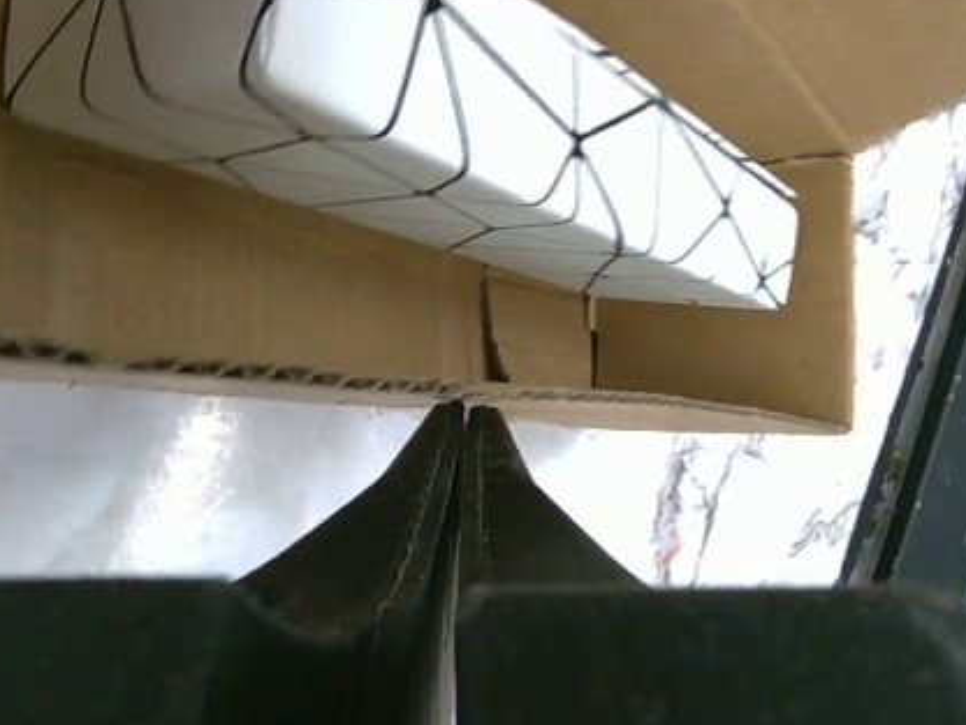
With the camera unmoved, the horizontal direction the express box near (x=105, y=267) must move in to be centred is right.
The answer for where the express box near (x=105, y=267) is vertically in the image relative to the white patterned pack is down.
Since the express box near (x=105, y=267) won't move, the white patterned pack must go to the left in the image to meet it.
